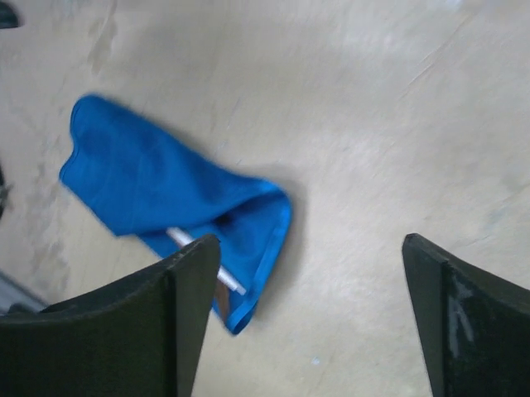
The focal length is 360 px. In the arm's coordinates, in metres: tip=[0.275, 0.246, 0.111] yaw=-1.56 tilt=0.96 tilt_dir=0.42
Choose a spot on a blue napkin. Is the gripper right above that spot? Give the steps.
Blue napkin: pixel (146, 182)
Where the gripper would land: (387, 221)
Error right in the picture ≈ -0.207 m
Error up in the picture ≈ 0.027 m
Picture right, in the arm's axes = (cos(yaw), sin(yaw)) = (cos(-1.56), sin(-1.56)) = (0.011, -1.000)
Picture up, in the arm's axes = (-sin(yaw), cos(yaw)) = (1.000, 0.011)
Move = error right · picture right + error up · picture up = -0.207 · (0.011, -1.000) + 0.027 · (1.000, 0.011) = (0.025, 0.207) m
New position = tip + move = (0.275, 0.246) + (0.025, 0.207) = (0.300, 0.453) m
Length of the move = √(0.025² + 0.207²) = 0.209 m
Lined up (within 0.02 m)? 0.209 ≥ 0.02, so no
